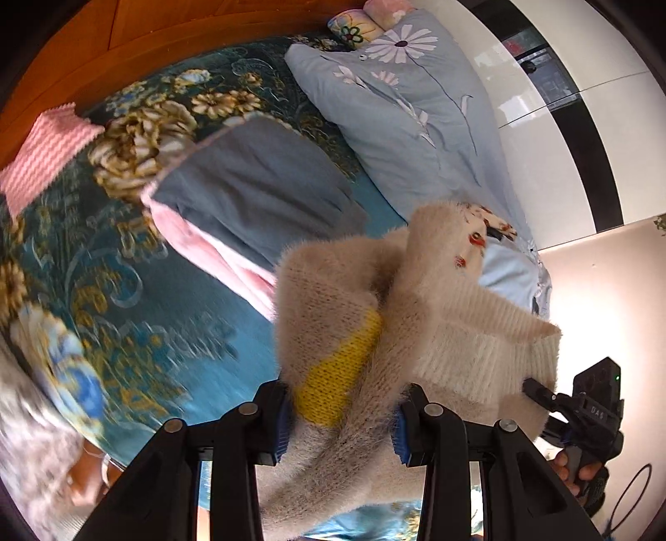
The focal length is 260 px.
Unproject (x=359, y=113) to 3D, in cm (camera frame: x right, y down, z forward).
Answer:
(6.2, -38.2, 48.8)

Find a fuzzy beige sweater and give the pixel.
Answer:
[416,300]

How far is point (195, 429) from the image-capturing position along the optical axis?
6.9 centimetres

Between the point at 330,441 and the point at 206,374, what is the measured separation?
0.917 feet

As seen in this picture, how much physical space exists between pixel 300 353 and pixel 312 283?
0.099 feet

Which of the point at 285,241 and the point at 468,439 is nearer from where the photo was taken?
the point at 468,439

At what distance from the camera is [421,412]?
76 mm

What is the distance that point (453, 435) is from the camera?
0.198 ft

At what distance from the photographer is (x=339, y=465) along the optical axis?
0.09 m

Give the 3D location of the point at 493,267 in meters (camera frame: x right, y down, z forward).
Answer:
(0.419, -0.038, 0.570)

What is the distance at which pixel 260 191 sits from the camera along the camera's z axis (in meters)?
0.32

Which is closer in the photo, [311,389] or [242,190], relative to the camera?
[311,389]

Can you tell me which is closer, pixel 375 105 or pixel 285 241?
pixel 285 241

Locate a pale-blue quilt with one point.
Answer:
[407,112]

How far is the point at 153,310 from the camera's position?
286mm

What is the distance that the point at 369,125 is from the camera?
505 mm

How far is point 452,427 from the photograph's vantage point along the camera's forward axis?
0.209 feet

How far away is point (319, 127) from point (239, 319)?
1.548 ft

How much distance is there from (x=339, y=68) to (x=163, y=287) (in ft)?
1.98
